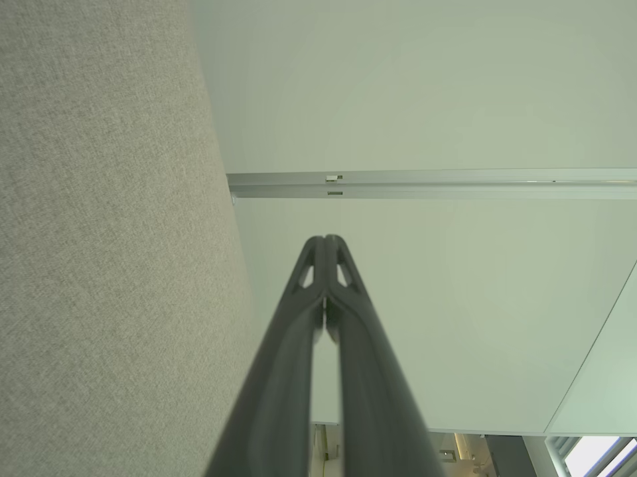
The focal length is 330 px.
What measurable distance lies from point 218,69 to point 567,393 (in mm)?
1285

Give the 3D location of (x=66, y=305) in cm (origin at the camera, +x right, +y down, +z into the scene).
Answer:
(-13.0, 3.5, 16.3)

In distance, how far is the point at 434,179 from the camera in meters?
0.668

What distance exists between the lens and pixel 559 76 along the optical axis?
546mm

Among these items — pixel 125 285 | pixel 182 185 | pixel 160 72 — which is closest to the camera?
pixel 125 285

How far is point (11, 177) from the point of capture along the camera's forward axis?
133 millimetres

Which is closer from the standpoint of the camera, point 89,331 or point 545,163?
point 89,331

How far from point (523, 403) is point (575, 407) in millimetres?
148

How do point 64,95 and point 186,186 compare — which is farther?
point 186,186

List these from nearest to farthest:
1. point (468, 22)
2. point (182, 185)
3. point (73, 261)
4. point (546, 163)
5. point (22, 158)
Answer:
point (22, 158), point (73, 261), point (182, 185), point (468, 22), point (546, 163)

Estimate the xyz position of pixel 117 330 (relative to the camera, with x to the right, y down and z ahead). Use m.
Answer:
(-0.125, 0.058, 0.199)

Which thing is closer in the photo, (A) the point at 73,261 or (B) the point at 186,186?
(A) the point at 73,261

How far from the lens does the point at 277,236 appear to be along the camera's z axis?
0.785m

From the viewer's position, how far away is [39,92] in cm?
14.3

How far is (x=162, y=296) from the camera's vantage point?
0.245 meters

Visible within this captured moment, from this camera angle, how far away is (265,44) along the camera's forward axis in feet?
1.798

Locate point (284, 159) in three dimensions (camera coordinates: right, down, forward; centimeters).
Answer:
(-7.0, -16.4, 66.7)

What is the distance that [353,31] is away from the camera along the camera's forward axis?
529mm

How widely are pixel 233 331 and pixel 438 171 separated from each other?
50.1cm

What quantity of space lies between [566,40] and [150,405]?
75.2 centimetres

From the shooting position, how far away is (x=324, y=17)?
521 mm

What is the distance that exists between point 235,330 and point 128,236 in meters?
0.230

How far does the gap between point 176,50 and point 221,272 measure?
0.219m
